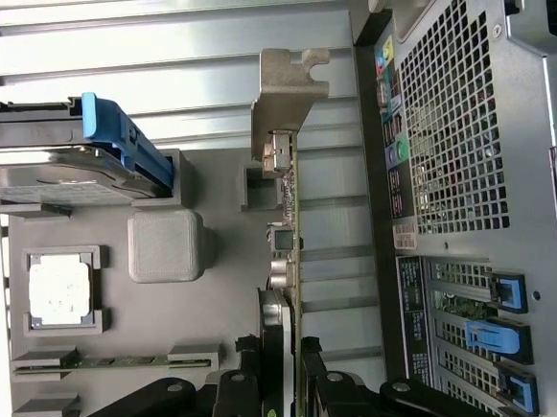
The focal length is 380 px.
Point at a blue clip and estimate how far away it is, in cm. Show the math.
Position in the image: (500, 339)
Opposite edges: (465, 331), (519, 343)
Size in pixels = √((519 − 465)² + (343 − 331)²) = 55 px
True size ≈ 2.3 cm
Depth = focal length × true size / size in pixels = 380 × 2.3 / 55 = 15.9 cm
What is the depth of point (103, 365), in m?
0.265
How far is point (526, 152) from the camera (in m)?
0.141
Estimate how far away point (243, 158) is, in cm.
29.2
